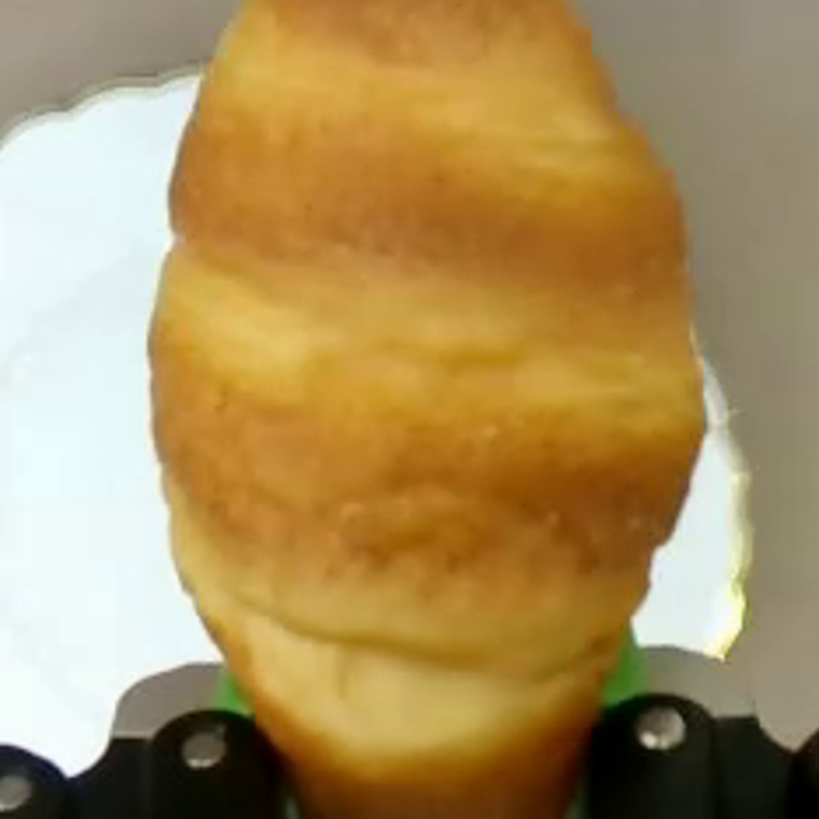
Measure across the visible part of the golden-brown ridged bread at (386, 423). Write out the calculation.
Actual span ≈ 4.7 cm
Edges: (160, 449), (699, 388)
Span in pixels = sqrt((699 - 160)^2 + (449 - 388)^2) = 542 px
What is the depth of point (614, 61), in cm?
26.0
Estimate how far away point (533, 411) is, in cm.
10.0
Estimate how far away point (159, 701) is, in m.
0.11
